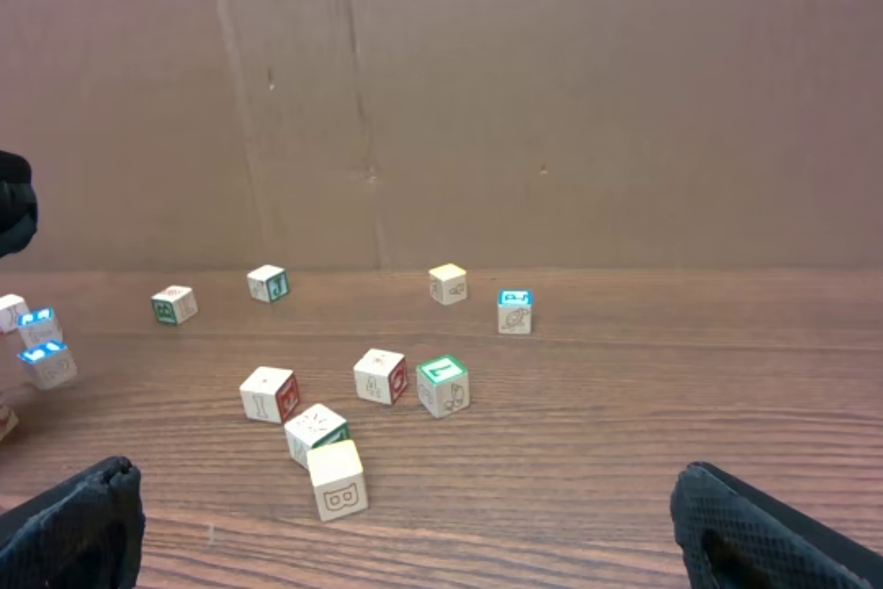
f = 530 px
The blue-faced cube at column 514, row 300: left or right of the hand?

Right.

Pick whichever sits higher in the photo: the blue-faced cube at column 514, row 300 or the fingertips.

The blue-faced cube at column 514, row 300.

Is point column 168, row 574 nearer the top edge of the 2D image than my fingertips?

No.

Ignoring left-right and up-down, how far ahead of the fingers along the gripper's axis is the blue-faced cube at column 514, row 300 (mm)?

365 mm.

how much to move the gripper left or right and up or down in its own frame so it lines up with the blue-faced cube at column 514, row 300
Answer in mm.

Right by 82 mm; down by 136 mm.

